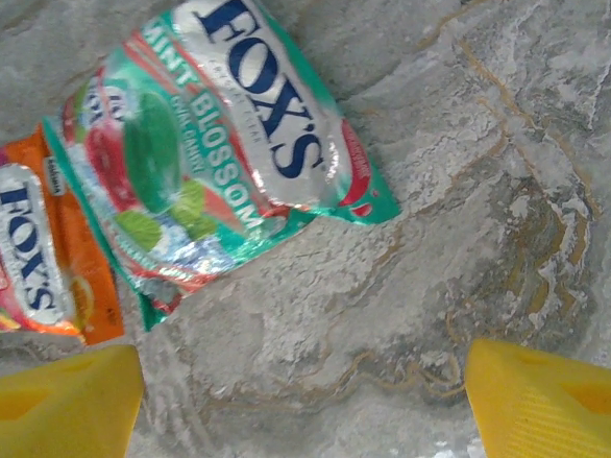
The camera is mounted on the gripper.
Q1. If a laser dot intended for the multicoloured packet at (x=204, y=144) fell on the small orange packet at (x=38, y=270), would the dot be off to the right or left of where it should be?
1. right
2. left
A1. 2.

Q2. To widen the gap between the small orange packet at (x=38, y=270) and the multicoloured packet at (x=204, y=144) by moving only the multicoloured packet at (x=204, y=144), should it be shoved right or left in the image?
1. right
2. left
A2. 1.

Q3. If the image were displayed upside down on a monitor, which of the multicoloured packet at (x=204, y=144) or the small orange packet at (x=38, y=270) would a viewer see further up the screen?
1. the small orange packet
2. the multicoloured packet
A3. 1.

